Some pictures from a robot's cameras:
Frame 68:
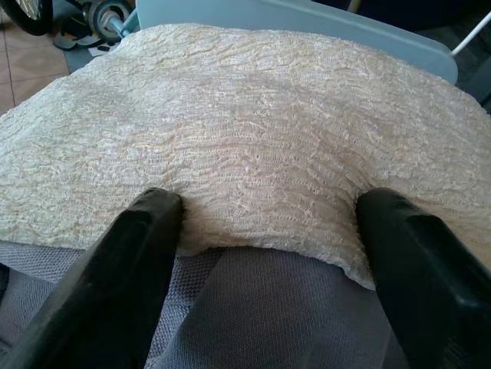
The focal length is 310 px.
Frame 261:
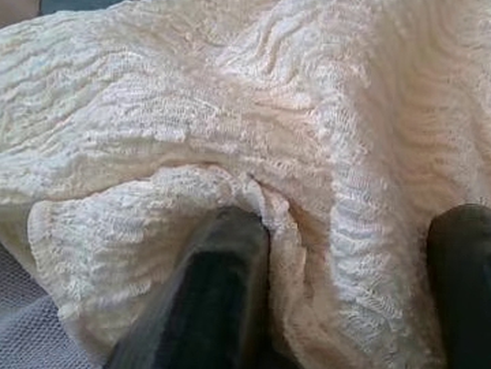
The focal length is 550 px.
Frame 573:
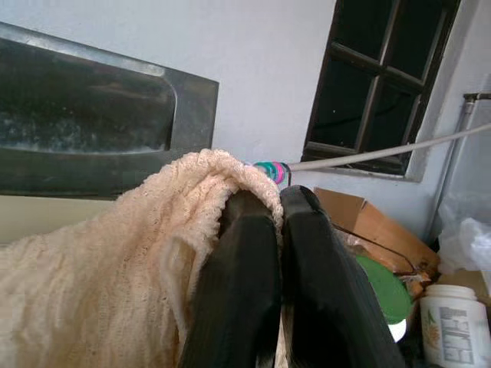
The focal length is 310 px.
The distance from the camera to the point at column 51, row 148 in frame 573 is 39.1 centimeters.
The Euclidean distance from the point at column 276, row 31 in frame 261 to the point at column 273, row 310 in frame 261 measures 5.5 centimeters.
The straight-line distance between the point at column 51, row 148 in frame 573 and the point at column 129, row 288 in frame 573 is 37.9 centimeters.
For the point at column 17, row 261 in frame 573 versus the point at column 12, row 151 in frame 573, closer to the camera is the point at column 17, row 261 in frame 573.
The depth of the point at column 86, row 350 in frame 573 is 8.2 centimeters.
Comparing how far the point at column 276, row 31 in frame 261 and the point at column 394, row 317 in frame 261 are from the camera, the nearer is the point at column 394, row 317 in frame 261.
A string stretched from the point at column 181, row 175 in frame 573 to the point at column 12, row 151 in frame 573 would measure 37.7 centimeters.
